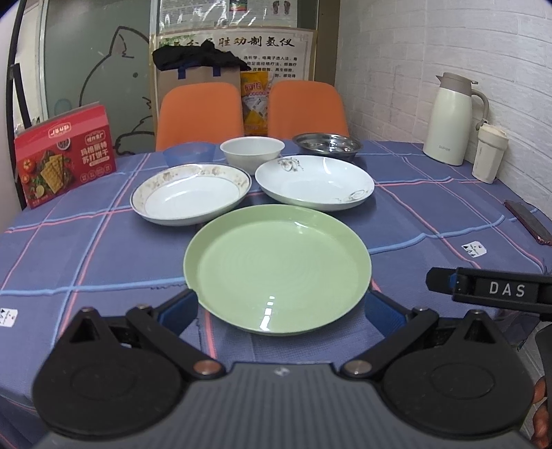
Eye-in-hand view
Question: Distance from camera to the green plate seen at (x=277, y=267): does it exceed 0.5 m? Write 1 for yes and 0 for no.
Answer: 0

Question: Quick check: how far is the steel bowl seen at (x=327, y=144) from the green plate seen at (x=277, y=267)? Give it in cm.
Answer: 35.6 cm.

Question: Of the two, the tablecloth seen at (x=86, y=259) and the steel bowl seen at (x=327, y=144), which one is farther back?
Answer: The steel bowl.

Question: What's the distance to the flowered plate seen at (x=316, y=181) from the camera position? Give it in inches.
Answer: 16.3 in.

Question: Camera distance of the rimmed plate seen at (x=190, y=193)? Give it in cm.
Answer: 36.7 cm.

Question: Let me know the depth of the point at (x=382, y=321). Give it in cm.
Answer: 11.2 cm.

